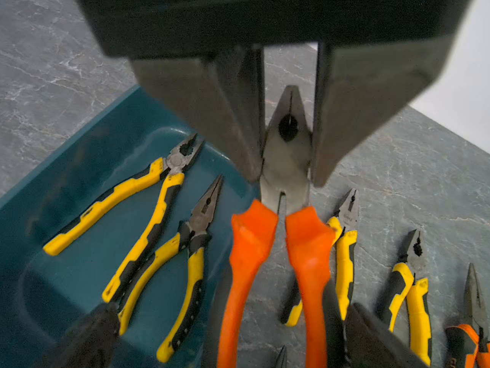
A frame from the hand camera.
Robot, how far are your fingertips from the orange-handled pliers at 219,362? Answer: ~0.5 in.
